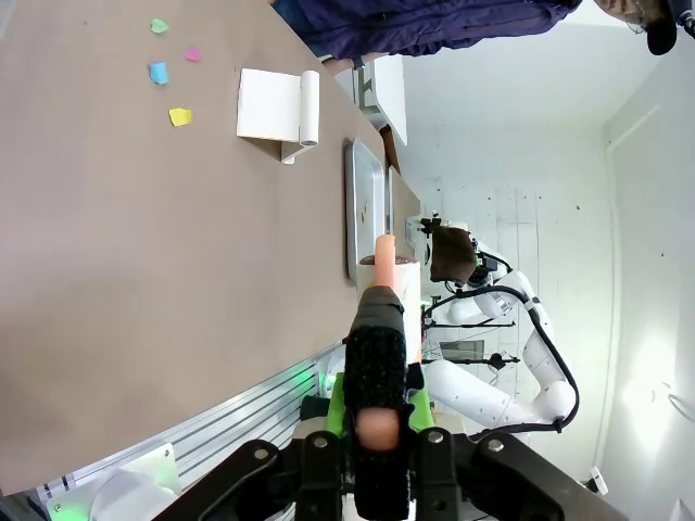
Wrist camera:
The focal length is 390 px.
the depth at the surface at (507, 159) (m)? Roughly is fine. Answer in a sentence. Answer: The surface at (507, 159) appears at a camera distance of 3.6 m.
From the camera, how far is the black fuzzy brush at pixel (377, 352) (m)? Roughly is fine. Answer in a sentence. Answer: The photo places the black fuzzy brush at pixel (377, 352) at a depth of 0.1 m.
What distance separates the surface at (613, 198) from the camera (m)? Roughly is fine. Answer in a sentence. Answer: The surface at (613, 198) lies at roughly 3.2 m from the camera.
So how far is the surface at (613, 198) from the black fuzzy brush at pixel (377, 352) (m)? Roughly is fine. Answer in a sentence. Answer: The estimated distance from the black fuzzy brush at pixel (377, 352) to the surface at (613, 198) is 4.1 m.
